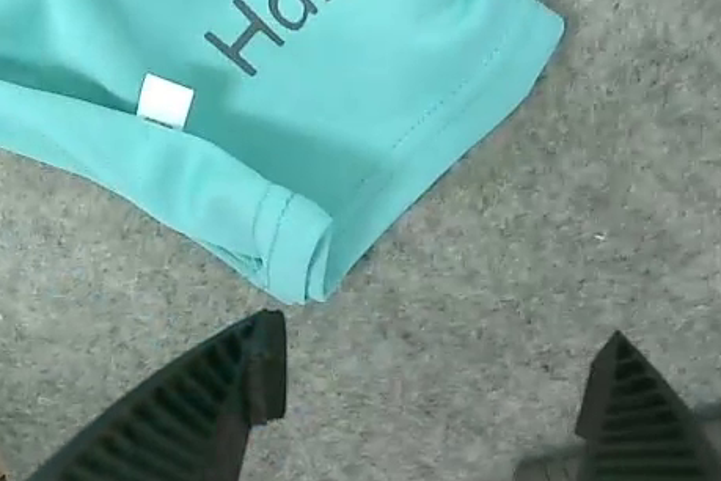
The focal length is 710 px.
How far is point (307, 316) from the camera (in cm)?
24.7
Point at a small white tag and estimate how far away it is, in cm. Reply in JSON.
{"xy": [164, 99], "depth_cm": 19.9}
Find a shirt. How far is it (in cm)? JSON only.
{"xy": [52, 14], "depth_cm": 19.7}
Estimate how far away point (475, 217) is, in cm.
23.8
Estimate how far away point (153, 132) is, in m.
0.20
